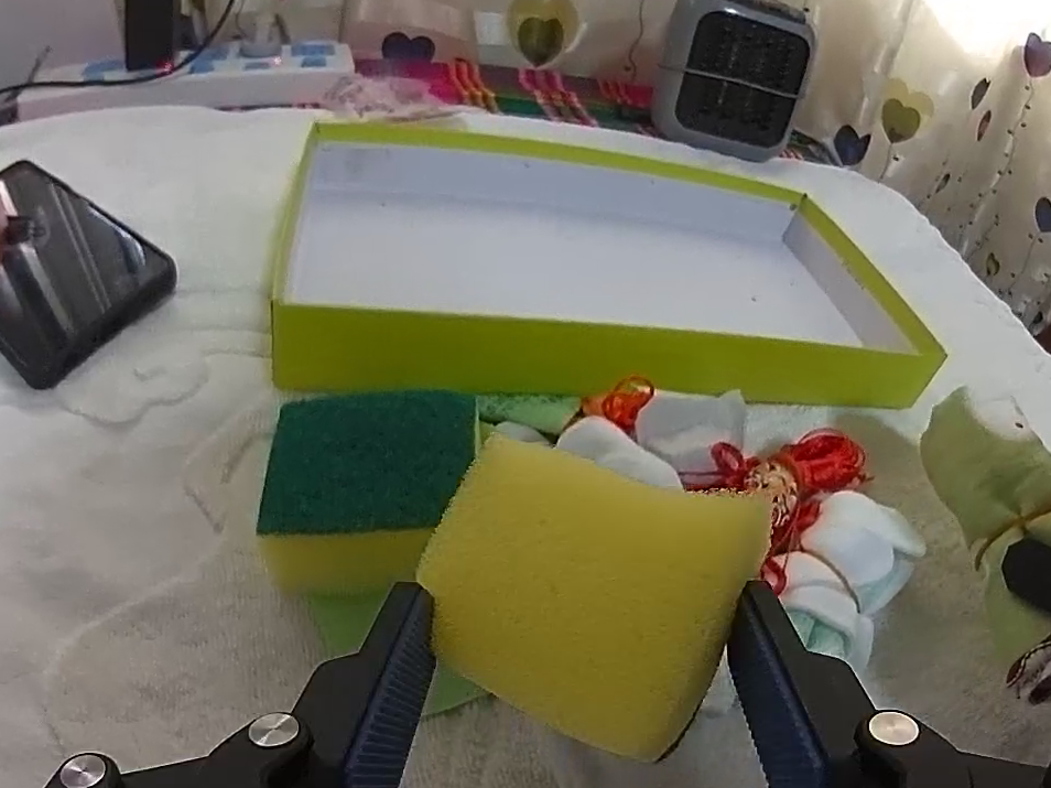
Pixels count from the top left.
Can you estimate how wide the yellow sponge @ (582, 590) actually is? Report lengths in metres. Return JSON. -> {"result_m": 0.055}
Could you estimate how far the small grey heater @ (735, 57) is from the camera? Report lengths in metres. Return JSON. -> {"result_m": 0.441}
